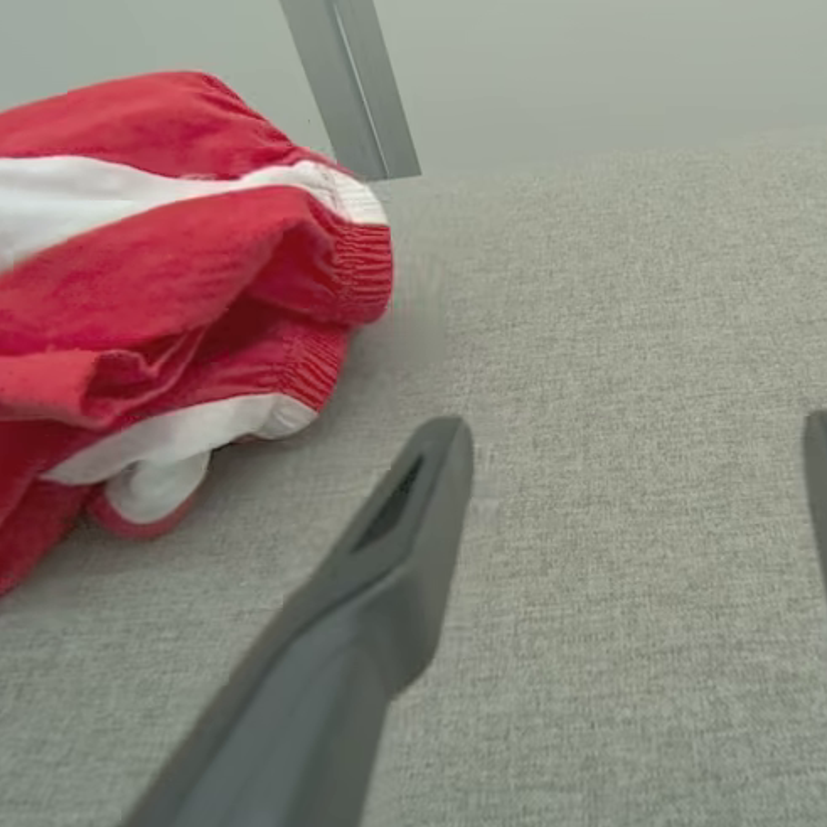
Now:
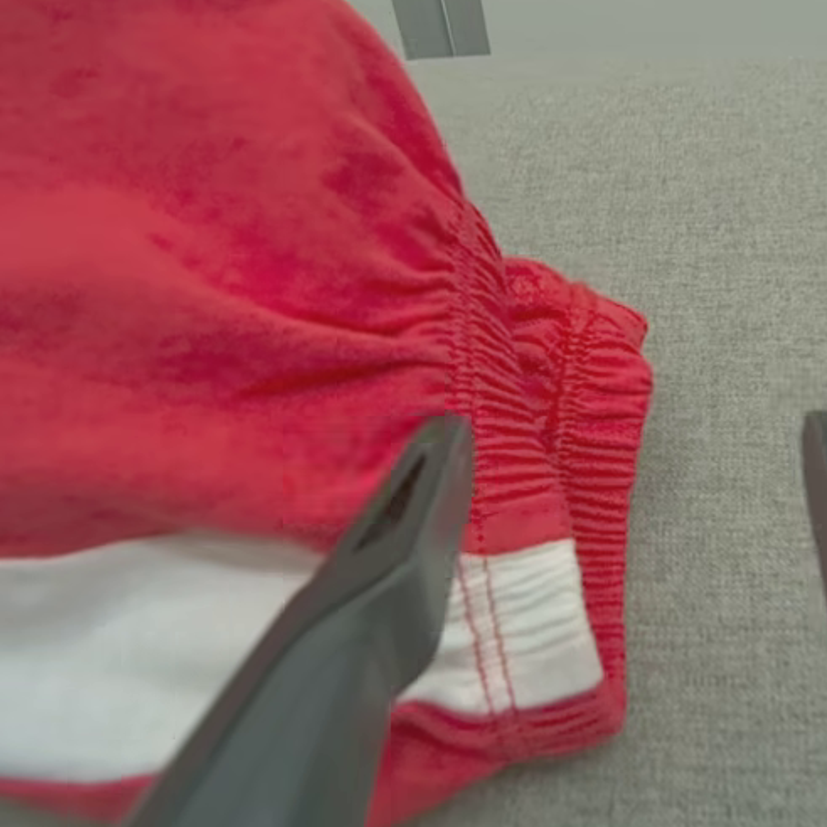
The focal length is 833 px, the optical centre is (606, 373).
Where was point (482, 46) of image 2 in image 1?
[413, 167]
